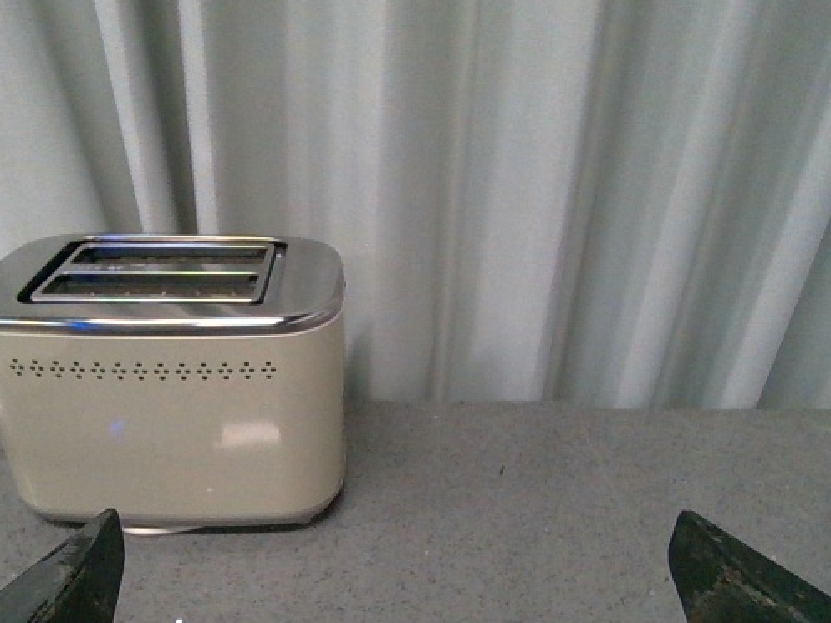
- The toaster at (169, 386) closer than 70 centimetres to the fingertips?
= yes
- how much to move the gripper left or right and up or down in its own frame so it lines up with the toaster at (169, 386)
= 10.8 centimetres left, then 14.4 centimetres down
